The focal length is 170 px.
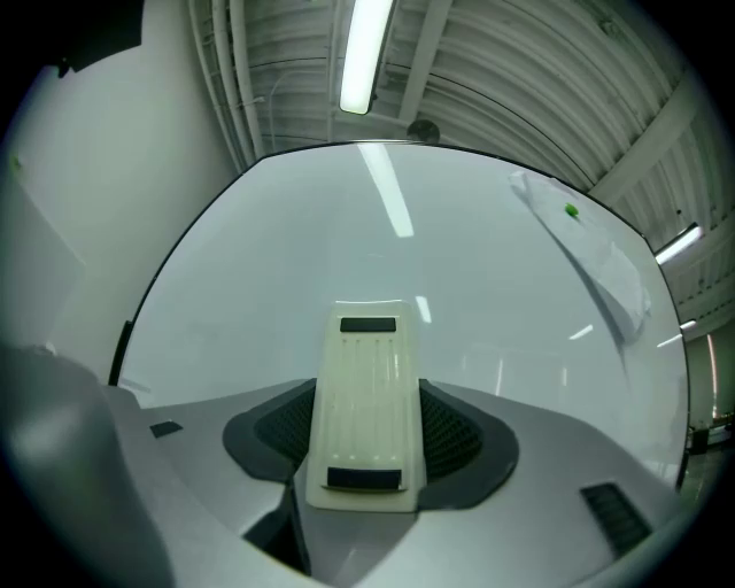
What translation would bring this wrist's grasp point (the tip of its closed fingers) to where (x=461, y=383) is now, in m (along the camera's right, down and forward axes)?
(0.074, 0.012, 0.002)

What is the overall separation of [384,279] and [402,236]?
5.8 cm

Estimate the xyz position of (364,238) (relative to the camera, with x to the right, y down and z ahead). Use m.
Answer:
(-0.004, -0.059, 0.183)

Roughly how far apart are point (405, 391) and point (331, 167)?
0.365 m

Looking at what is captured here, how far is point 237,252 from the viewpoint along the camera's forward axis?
0.677 ft

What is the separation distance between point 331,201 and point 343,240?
0.085 meters

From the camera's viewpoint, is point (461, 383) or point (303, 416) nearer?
point (303, 416)

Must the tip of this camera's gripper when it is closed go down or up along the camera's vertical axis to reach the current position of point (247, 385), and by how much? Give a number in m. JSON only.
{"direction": "down", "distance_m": 0.028}

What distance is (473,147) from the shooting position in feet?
3.288

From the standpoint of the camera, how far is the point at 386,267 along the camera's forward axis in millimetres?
162

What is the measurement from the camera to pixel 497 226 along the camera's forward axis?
0.172m

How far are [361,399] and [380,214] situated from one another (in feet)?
0.625

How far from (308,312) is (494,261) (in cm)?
18.6

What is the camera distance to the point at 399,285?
151 mm

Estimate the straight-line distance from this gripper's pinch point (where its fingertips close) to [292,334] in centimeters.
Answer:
7.0

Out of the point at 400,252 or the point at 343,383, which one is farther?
the point at 400,252

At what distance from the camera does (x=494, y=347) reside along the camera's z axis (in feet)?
0.379

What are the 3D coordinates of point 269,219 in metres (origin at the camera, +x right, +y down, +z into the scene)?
(-0.147, -0.108, 0.228)

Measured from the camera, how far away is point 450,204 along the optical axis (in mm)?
196

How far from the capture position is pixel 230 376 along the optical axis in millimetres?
129

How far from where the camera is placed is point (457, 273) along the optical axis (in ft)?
0.490

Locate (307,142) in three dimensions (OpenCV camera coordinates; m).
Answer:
(-0.591, -1.454, 1.331)

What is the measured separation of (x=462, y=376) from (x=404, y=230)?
0.150 m

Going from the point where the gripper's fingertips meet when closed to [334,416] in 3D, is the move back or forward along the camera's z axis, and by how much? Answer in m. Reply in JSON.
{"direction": "back", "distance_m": 0.019}

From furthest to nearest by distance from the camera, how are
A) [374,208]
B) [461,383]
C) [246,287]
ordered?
[374,208], [246,287], [461,383]

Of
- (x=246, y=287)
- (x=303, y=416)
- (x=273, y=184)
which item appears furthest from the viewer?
(x=273, y=184)

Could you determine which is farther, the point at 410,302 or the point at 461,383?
the point at 410,302
